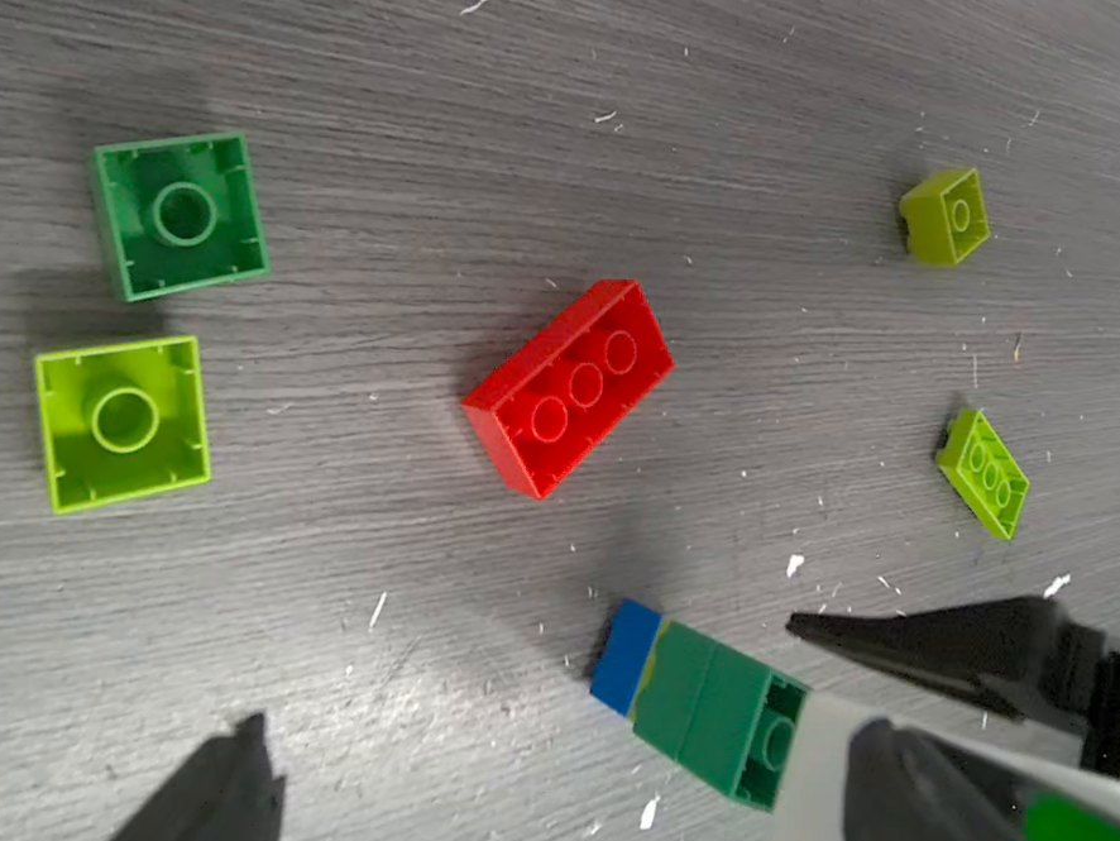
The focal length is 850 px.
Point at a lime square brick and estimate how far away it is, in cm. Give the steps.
Position in the image: (121, 393)
Opposite edges: (114, 346), (133, 497)
Apparent span = sqrt((133 - 114)^2 + (497 - 346)^2) = 152 px
Physical span ≈ 3.1 cm
Distance from the camera = focal length * physical span / apparent span = 850 * 3.1 / 152 = 17.3 cm
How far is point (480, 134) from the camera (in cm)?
25.8
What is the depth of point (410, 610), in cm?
24.9
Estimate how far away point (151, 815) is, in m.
0.082
